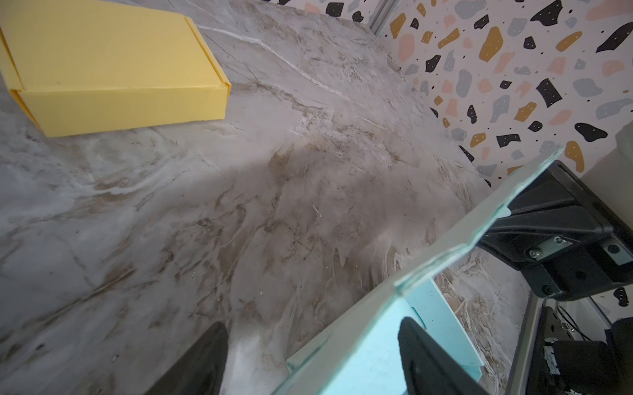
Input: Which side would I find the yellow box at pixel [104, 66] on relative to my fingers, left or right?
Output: left
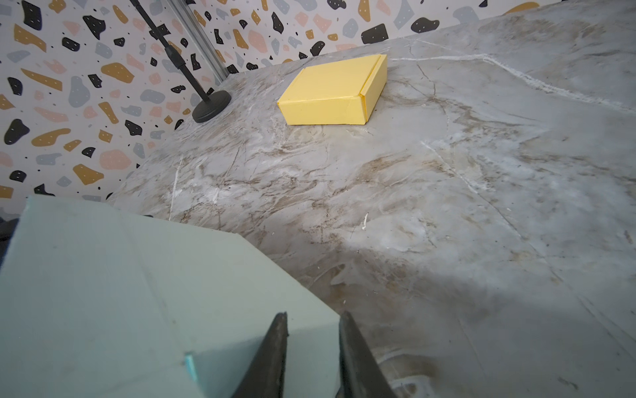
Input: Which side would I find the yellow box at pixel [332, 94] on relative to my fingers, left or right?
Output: right
